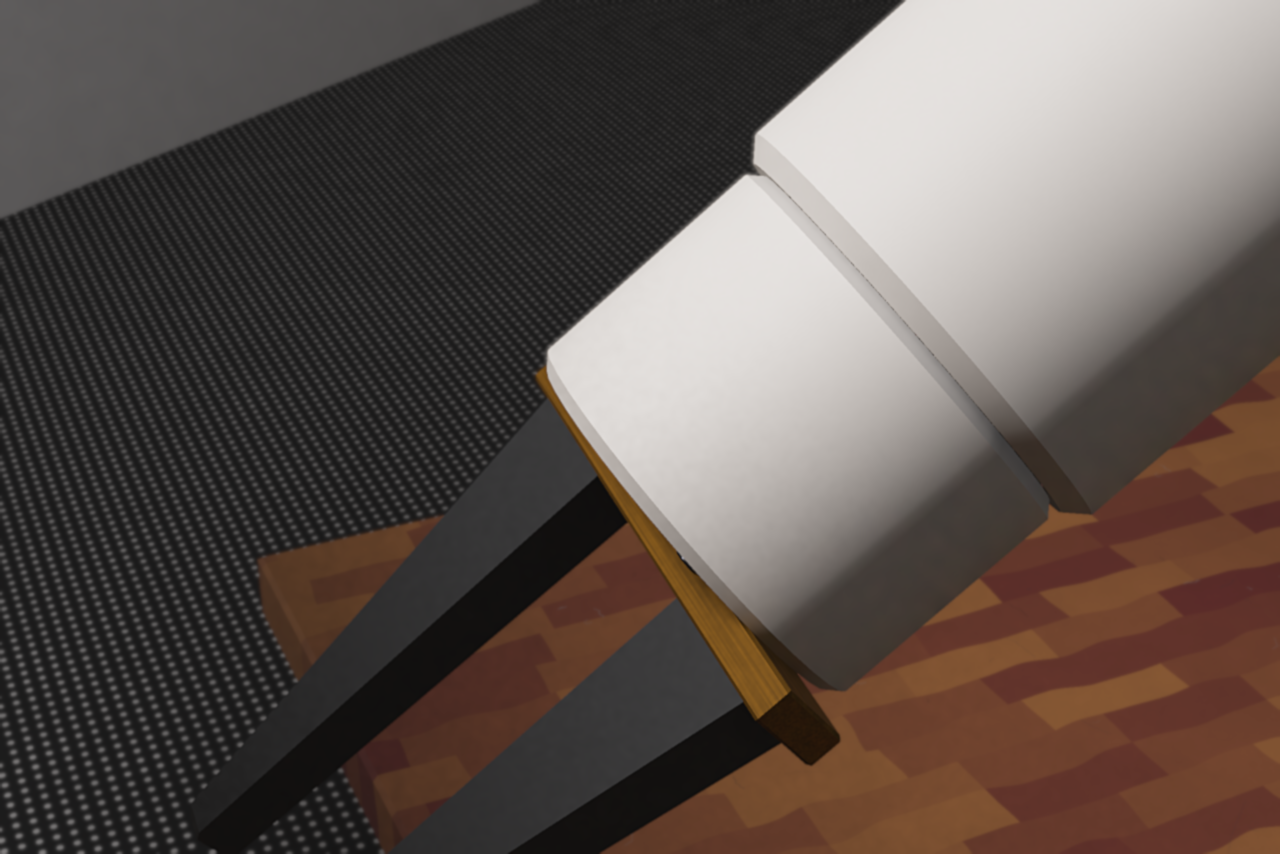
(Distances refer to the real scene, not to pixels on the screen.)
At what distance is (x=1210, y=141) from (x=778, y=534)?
0.073m

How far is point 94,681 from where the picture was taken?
1744 mm

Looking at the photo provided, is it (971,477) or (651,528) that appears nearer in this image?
(971,477)

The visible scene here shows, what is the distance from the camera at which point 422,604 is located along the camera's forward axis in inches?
12.20

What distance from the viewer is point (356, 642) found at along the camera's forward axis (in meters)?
0.314

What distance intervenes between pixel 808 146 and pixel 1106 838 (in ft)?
1.498

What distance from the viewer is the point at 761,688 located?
25.8 centimetres

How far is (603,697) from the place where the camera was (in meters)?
0.276

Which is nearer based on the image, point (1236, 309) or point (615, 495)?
point (1236, 309)

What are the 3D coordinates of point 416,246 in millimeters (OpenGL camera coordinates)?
(-281, 227, -2529)

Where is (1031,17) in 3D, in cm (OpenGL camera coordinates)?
(5.0, 5.2, -25.8)

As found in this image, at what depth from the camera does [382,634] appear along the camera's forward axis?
31.1 centimetres

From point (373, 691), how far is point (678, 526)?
0.072 meters

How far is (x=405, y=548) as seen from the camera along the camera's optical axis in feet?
2.684

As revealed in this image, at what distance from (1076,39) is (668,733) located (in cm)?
10.4

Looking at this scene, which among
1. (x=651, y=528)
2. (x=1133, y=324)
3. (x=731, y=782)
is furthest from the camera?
(x=731, y=782)

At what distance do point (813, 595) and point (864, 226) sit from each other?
4.9cm

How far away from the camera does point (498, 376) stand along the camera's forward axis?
2232 mm

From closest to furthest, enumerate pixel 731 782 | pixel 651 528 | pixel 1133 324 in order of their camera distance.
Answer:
1. pixel 1133 324
2. pixel 651 528
3. pixel 731 782

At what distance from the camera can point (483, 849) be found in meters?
0.273

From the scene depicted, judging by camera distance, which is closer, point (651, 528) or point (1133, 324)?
point (1133, 324)

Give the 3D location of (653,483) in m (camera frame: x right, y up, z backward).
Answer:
(0.002, -0.007, -0.262)

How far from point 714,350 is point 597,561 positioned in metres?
0.552
